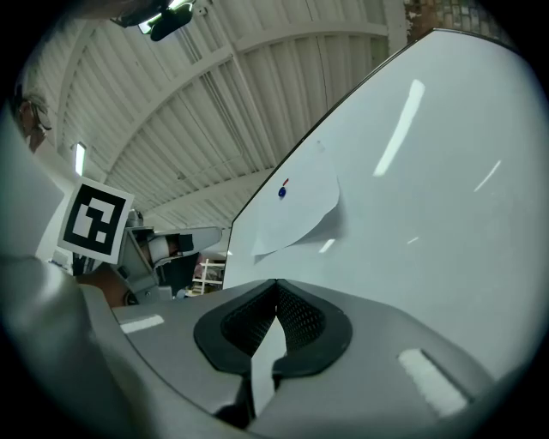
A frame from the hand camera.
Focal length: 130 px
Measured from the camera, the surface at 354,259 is 14.4 cm away.
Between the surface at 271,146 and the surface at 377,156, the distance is 163.7 cm.
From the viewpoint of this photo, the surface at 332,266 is 16.7 cm away.
